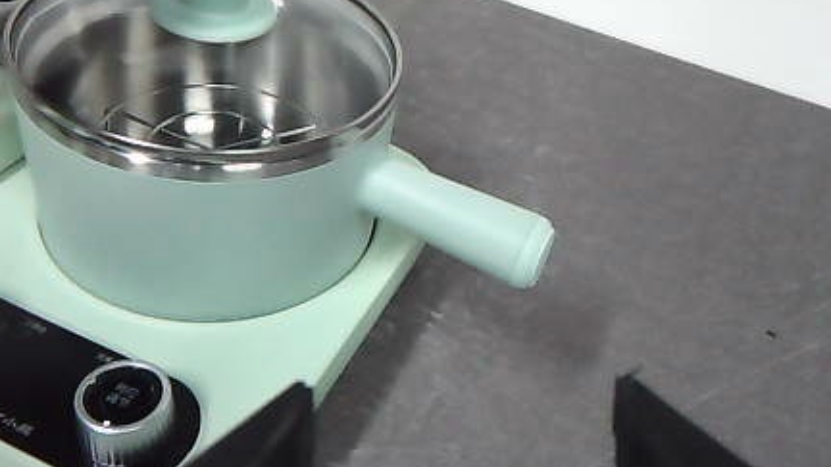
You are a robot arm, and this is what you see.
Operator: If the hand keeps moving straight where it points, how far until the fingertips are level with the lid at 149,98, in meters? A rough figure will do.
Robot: approx. 0.28 meters
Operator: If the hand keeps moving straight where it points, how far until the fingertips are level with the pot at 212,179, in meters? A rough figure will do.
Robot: approx. 0.20 meters
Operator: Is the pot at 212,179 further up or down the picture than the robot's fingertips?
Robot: up
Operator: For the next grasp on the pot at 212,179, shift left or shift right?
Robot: left
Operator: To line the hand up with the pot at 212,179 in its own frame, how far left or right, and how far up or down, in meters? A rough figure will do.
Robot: 0.09 meters to the left / 0.04 meters down
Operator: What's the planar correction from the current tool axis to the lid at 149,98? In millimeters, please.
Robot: 143 millimeters to the left / 28 millimeters down
